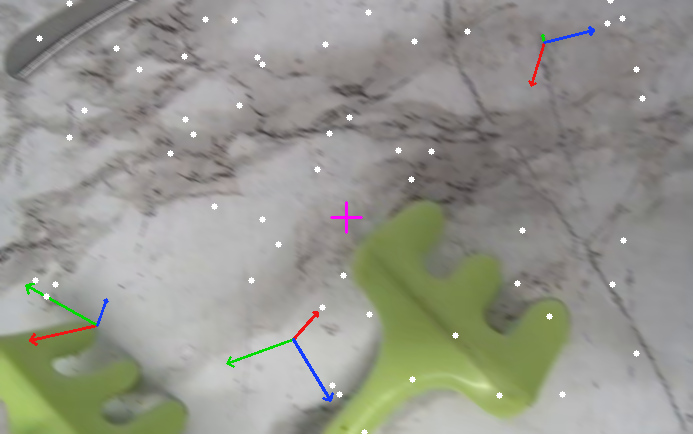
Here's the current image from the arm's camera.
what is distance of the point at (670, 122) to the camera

The point at (670, 122) has a depth from the camera of 17.3 centimetres.

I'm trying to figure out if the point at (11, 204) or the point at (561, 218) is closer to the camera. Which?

Of the point at (561, 218) and the point at (11, 204), the one nearer the lens is the point at (561, 218).

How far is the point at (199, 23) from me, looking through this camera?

The image puts the point at (199, 23) at a depth of 24.4 centimetres.

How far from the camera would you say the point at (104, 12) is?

The distance from the camera to the point at (104, 12) is 26.1 centimetres.

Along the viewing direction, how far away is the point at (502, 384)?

From the lens, the point at (502, 384) is about 14.7 centimetres away.

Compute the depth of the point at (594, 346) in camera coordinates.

From where the picture was taken, the point at (594, 346) is about 16.3 centimetres away.

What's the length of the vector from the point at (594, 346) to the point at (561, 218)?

The real-world distance between the point at (594, 346) and the point at (561, 218) is approximately 4.5 centimetres.

